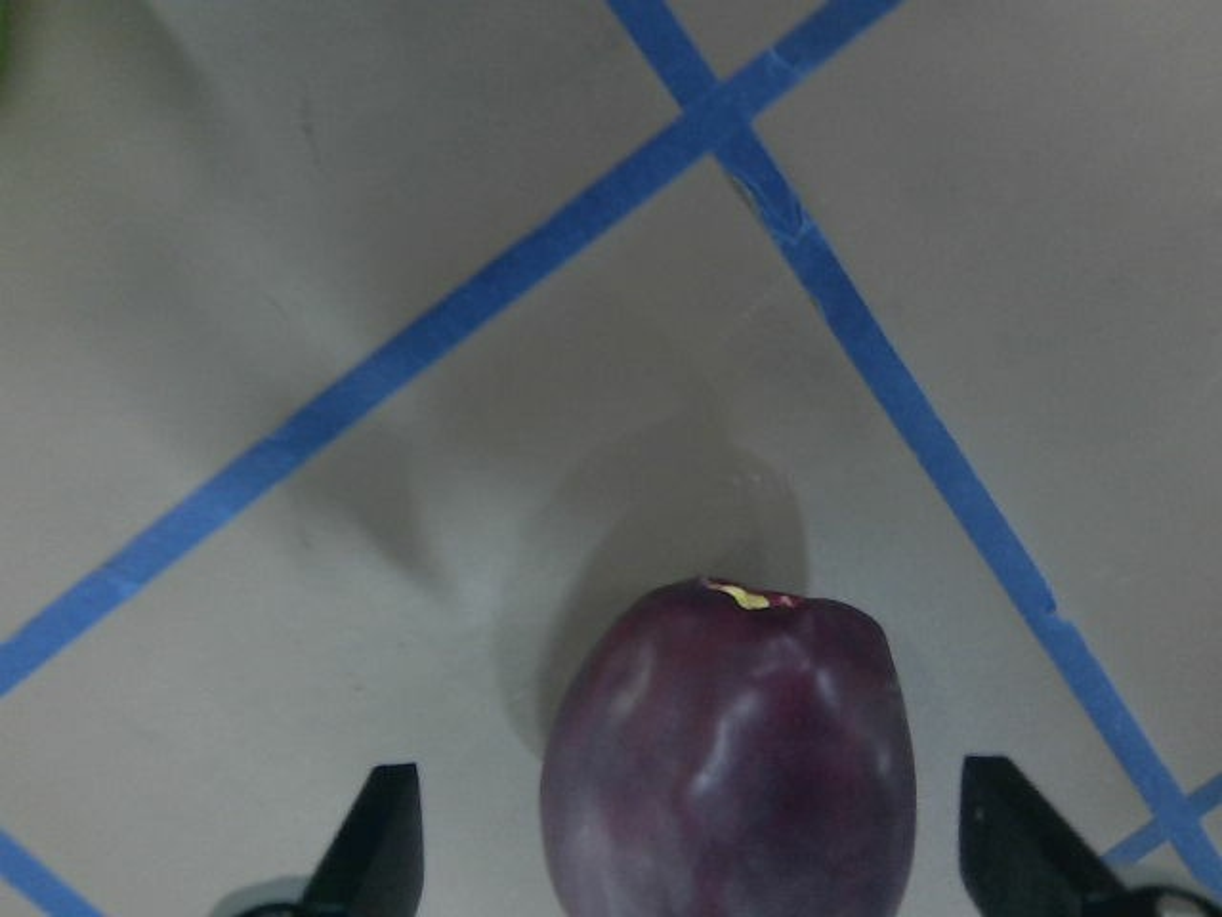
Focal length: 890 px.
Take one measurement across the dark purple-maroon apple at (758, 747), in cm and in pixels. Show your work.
Actual size ≈ 7.5 cm
Edges: (547, 747), (909, 747)
Size in pixels = 909 - 547 = 362 px
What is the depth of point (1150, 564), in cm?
23.0
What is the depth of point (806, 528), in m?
0.216
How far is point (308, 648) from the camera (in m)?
0.208
